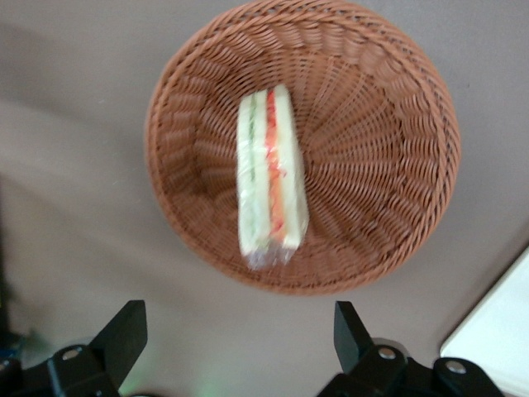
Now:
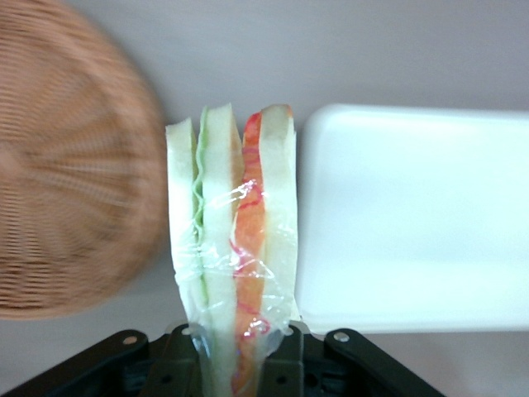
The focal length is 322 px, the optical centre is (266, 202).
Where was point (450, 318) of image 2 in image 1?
out of view
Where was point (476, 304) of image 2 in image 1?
out of view
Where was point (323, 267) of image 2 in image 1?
[488, 323]
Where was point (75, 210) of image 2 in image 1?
[315, 212]
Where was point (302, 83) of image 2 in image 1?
out of view
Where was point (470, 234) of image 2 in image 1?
out of view
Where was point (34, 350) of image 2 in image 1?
[217, 295]
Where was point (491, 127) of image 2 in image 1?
out of view
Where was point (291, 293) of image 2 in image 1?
moved
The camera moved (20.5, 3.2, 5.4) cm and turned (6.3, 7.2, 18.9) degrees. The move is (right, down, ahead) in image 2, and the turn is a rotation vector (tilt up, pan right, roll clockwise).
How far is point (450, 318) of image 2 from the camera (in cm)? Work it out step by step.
Match in image 1: out of view, so can't triangulate
Depth ≈ 41.0 cm
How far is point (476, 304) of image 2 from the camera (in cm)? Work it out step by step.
Match in image 1: out of view, so can't triangulate
Depth ≈ 40.6 cm
